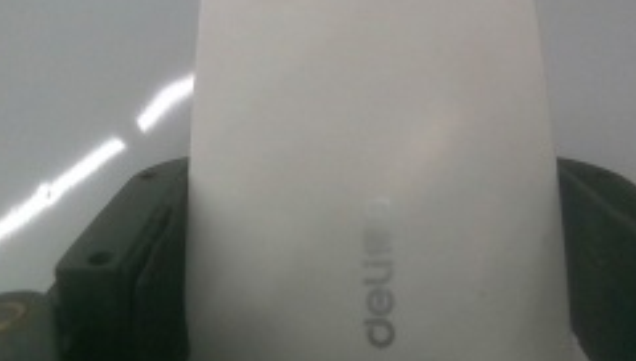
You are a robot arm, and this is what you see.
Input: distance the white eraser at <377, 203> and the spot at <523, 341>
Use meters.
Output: 0.030 m.
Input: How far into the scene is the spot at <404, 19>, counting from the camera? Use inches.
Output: 3.9 in.
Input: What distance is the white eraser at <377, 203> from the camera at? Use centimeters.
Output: 9.1 cm.
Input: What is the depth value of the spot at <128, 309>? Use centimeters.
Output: 6.9 cm.
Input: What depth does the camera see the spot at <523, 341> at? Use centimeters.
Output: 8.8 cm.
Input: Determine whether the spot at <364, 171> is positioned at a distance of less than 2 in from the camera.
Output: No.
